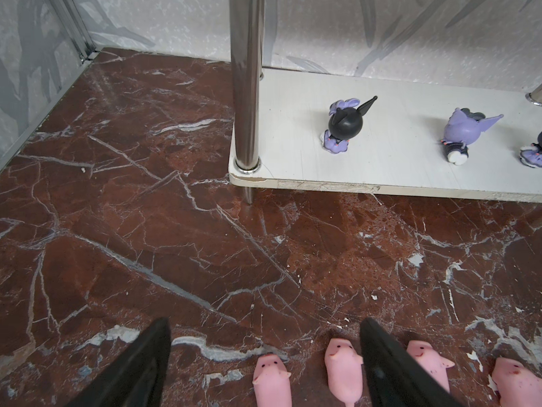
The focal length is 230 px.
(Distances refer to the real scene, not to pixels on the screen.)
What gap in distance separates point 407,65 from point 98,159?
60.7 cm

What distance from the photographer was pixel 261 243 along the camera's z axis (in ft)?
0.92

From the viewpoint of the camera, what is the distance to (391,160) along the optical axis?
0.915ft

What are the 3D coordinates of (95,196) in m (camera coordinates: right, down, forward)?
(-0.226, -0.008, 0.288)

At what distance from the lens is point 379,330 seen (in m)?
0.08

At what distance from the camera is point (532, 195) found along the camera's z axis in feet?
0.91

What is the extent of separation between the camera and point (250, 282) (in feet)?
0.84

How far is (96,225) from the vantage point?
270 mm

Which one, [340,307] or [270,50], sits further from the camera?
[270,50]

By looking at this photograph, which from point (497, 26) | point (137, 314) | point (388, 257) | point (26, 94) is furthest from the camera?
point (497, 26)

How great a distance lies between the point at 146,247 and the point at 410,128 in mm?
366

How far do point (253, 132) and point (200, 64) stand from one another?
1.119 ft

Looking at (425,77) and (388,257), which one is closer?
(388,257)

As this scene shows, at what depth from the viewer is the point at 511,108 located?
1.177 ft

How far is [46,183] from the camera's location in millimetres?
290

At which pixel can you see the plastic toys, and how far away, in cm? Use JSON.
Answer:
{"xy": [344, 123], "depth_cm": 24.1}

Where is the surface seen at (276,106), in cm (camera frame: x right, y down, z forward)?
(0.8, -12.3, 30.8)

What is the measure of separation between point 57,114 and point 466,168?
1.926 feet
